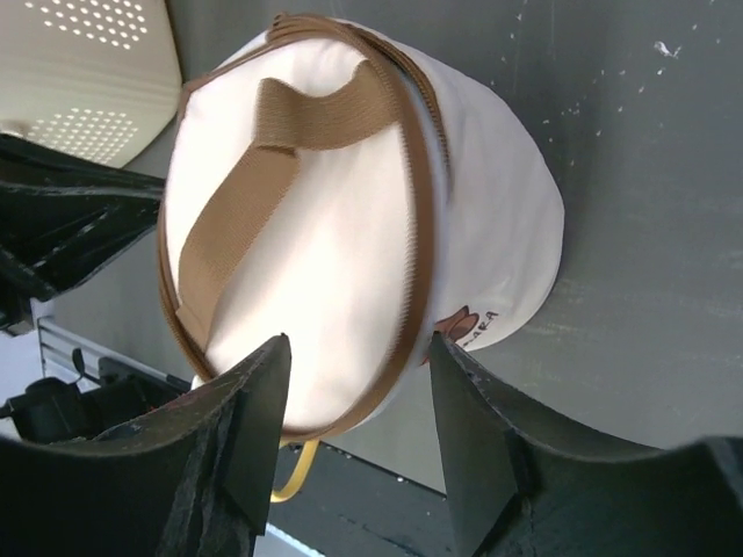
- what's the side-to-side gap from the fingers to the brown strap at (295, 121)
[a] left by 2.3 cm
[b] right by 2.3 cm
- a
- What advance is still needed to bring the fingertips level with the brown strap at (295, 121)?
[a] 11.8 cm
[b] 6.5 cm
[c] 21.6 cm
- b
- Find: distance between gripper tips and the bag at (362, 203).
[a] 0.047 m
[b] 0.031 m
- a
